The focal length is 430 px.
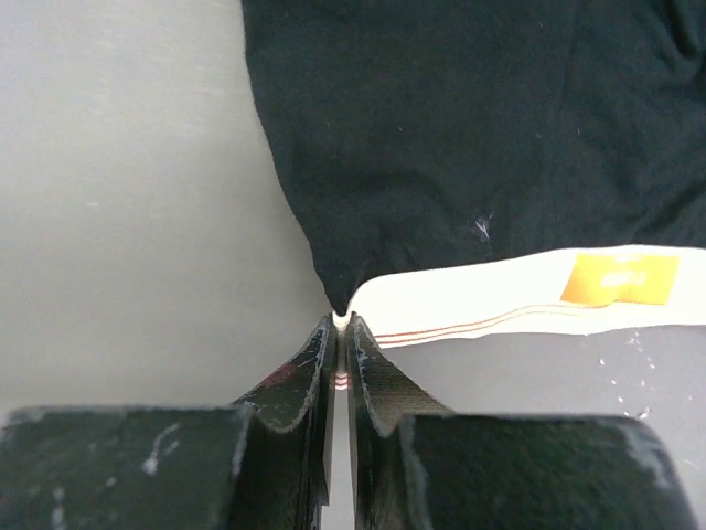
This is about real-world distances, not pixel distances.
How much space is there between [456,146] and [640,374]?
0.162 metres

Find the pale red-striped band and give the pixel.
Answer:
(519, 289)

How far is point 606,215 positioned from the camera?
166 millimetres

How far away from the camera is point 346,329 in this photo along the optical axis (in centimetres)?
14.5

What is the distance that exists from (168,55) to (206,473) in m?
0.132

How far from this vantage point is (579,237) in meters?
0.167

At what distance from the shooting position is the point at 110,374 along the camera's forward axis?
0.493 feet

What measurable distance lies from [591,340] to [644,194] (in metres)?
0.071

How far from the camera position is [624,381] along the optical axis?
0.215m

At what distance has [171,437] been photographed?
3.3cm

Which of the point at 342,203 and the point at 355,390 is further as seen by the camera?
the point at 342,203

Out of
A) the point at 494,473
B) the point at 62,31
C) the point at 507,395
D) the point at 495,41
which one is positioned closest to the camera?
the point at 494,473

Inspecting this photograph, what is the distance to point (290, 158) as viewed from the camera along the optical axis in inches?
5.50

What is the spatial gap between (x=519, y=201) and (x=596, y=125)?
0.133ft

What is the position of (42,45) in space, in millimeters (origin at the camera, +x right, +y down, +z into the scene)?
(-87, -62, 120)

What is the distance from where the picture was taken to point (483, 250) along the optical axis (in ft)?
0.521

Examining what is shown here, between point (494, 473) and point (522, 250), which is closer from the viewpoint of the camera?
point (494, 473)

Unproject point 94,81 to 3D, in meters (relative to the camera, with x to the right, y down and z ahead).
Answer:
(-0.076, -0.055, 0.125)
